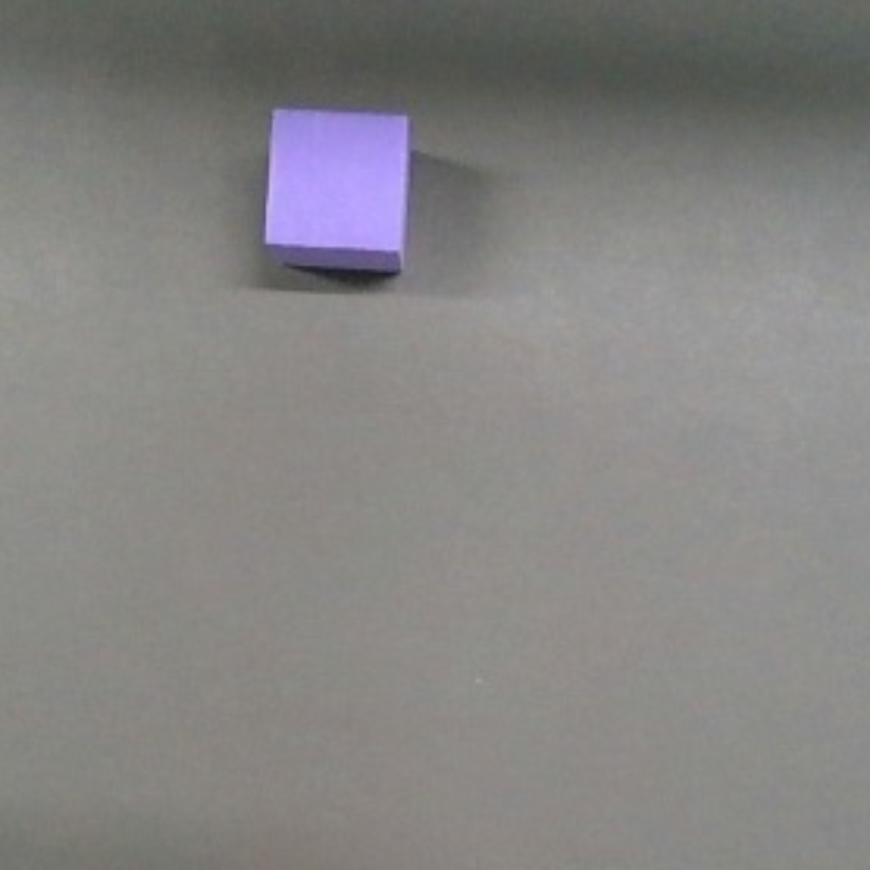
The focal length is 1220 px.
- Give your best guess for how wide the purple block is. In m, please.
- 0.061 m
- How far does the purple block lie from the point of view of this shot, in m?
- 0.534 m
